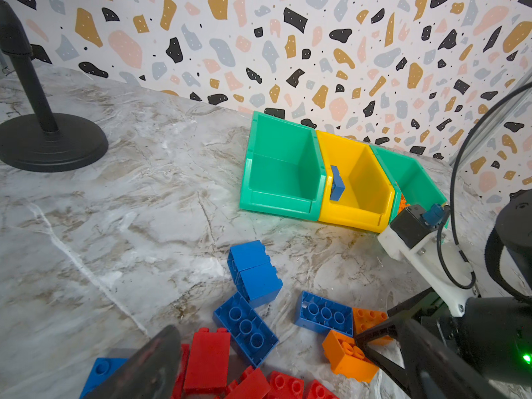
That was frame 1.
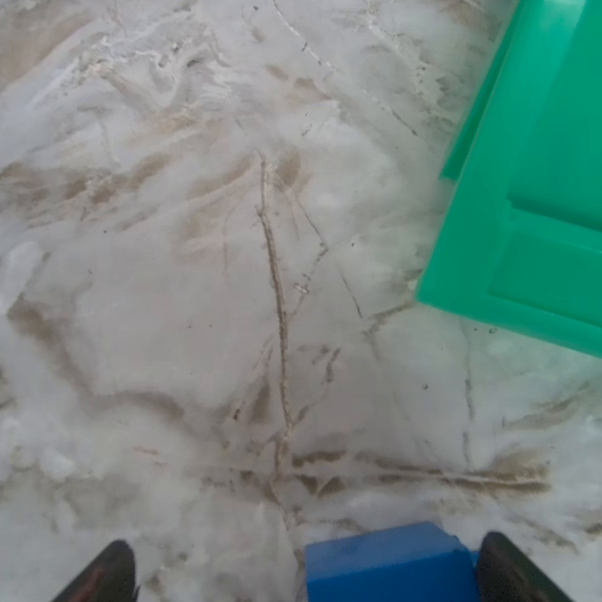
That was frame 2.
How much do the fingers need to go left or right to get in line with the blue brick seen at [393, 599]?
2 centimetres right
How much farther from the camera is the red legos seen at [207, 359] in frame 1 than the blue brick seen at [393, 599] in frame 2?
9 centimetres
